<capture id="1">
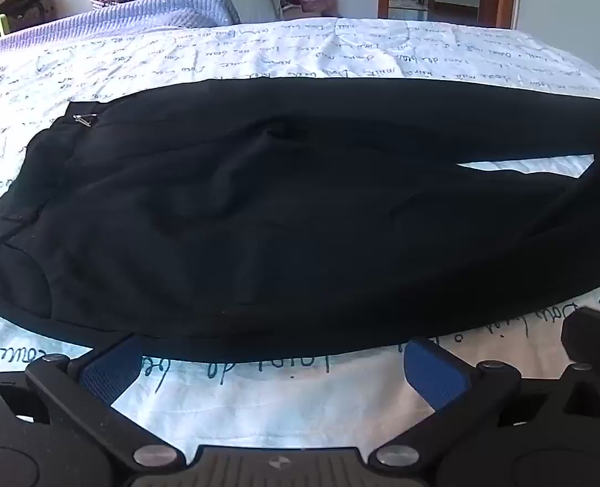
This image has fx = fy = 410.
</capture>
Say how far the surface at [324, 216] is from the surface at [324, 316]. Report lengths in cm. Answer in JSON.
{"result_cm": 8.9}
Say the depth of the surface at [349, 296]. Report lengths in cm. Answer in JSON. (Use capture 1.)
{"result_cm": 21.5}
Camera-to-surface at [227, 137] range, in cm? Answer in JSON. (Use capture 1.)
{"result_cm": 32.5}
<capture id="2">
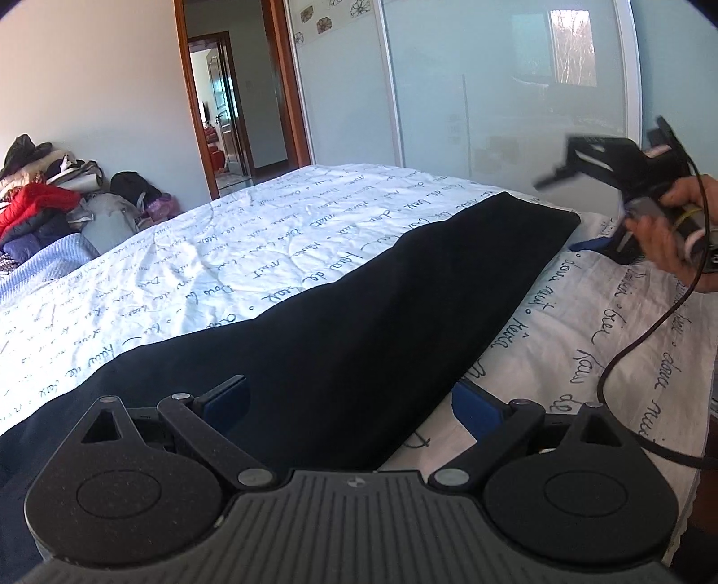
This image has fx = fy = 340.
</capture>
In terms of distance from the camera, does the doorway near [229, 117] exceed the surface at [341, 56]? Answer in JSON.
{"result": true}
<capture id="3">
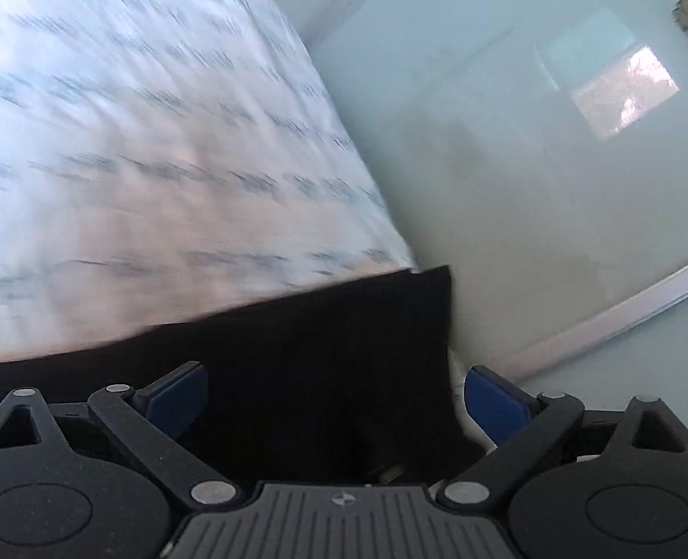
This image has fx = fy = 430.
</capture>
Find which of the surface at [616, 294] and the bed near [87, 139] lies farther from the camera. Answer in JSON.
{"result": "surface at [616, 294]"}
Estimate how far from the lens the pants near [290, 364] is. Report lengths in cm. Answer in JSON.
{"result_cm": 23.2}
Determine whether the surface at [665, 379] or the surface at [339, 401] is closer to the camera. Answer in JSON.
{"result": "surface at [339, 401]"}
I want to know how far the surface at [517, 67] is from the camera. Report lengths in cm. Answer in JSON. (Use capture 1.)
{"result_cm": 54.8}
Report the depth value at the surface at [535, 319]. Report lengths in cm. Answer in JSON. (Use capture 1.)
{"result_cm": 21.0}
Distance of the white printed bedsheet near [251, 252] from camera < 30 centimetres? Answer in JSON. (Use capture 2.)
{"result": false}
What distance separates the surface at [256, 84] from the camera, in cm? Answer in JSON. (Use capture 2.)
{"result_cm": 334.2}
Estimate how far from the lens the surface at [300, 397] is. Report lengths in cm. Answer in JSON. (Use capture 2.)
{"result_cm": 19.4}
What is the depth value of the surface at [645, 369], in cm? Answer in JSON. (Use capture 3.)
{"result_cm": 52.4}
